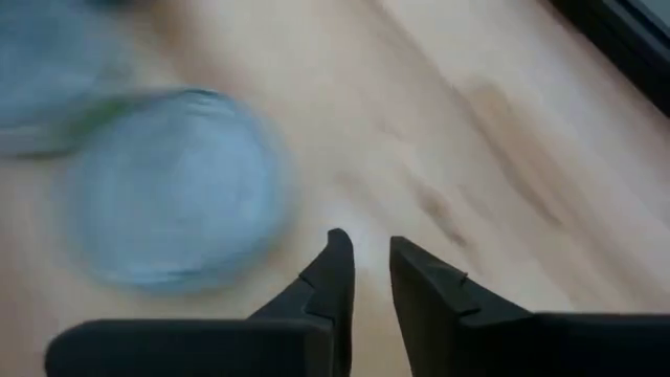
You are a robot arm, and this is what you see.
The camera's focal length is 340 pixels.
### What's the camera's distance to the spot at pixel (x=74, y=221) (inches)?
6.3 inches.

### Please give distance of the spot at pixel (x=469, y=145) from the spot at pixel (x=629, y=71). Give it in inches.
4.5 inches.

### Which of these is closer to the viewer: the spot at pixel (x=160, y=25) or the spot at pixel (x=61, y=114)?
The spot at pixel (x=61, y=114).

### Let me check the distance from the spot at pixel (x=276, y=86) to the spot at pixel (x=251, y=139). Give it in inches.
1.4 inches.

